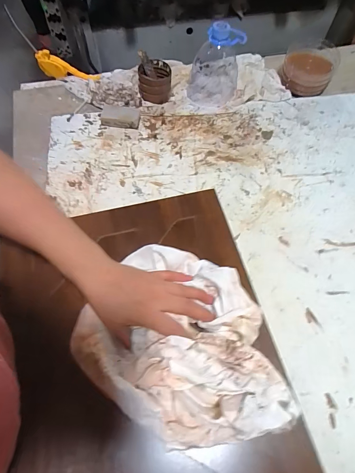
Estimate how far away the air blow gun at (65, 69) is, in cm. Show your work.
Opposite edges: (36, 51), (96, 80)
Actual size ≈ 14.2 cm
Size in pixels = sqrt((96 - 36)^2 + (80 - 51)^2) = 67 px
Focal length ≈ 300 px
Depth = focal length * actual size / size in pixels = 300 * 14.2 / 67 = 63.6 cm
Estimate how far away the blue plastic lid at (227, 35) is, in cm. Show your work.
Opposite edges: (207, 34), (245, 33)
Actual size ≈ 6.8 cm
Size in pixels = sqrt((245 - 207)^2 + (34 - 33)^2) = 38 px
Depth = focal length * actual size / size in pixels = 300 * 6.8 / 38 = 53.7 cm
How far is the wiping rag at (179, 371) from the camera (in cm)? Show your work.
Opposite edges: (122, 261), (294, 423)
Actual size ≈ 27.1 cm
Size in pixels = sqrt((294 - 122)^2 + (423 - 261)^2) = 236 px
Depth = focal length * actual size / size in pixels = 300 * 27.1 / 236 = 34.4 cm
